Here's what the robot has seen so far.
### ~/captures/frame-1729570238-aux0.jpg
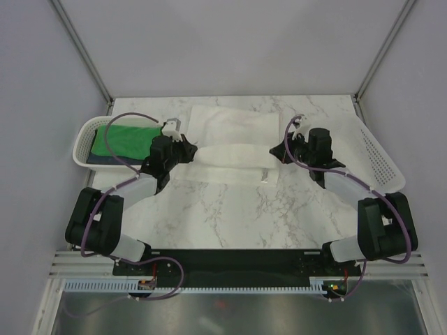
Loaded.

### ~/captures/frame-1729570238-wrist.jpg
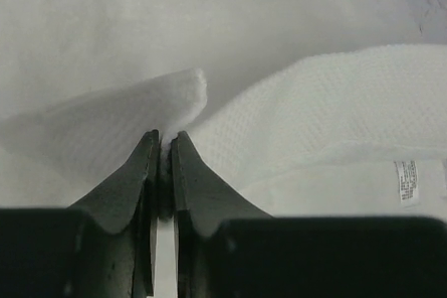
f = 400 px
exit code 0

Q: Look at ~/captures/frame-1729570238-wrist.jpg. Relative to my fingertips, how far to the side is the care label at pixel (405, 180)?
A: 20.7 cm right
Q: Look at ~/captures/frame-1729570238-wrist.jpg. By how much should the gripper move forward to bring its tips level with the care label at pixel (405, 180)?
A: 7.6 cm
